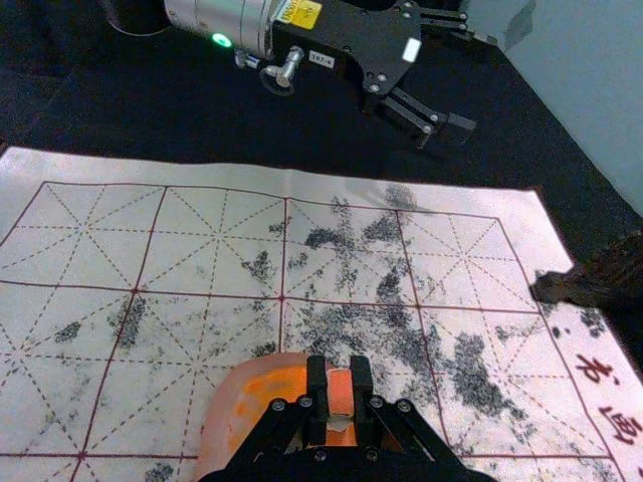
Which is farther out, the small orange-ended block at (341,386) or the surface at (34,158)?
The surface at (34,158)
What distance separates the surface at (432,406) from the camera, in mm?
240 millimeters
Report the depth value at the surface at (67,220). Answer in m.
0.294 meters
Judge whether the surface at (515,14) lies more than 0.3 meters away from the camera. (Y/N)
Y
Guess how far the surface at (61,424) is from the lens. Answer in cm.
20.7 centimeters
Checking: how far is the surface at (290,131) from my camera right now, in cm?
40.5 centimeters
